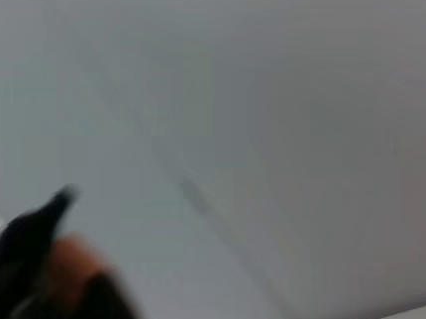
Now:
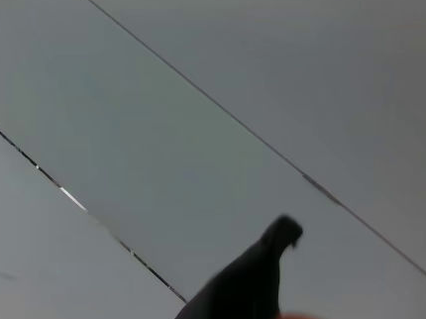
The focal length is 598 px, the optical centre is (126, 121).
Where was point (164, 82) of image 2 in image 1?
[62, 73]
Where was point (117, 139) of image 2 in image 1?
[5, 122]
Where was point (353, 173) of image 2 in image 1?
[220, 189]
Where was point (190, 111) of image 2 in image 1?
[82, 106]
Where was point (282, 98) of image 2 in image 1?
[170, 107]
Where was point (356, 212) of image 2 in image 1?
[217, 225]
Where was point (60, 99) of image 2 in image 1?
out of view
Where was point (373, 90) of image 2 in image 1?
[251, 113]
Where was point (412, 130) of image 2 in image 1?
[277, 156]
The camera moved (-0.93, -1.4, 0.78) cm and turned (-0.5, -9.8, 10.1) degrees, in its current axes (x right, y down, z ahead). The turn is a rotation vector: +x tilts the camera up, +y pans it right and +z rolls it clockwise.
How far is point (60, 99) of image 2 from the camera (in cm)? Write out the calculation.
Match in image 1: out of view, so can't triangulate
Depth ≈ 84.3 cm
